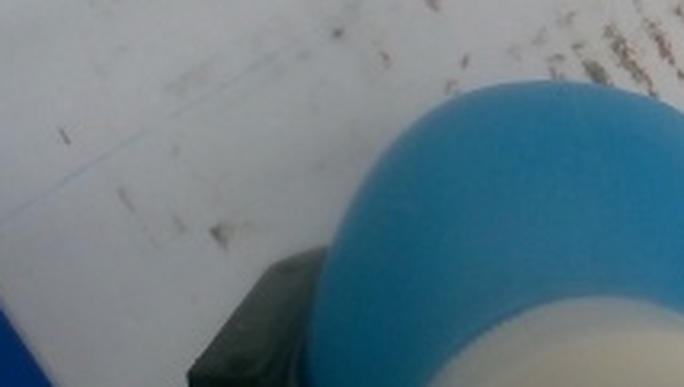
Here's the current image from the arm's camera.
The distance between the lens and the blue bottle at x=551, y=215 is 8 cm.
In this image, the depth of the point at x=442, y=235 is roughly 8 cm.
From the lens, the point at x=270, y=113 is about 24 cm away.
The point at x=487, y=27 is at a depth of 23 cm.
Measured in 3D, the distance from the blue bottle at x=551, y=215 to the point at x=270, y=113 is 17 cm.
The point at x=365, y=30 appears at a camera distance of 23 cm.
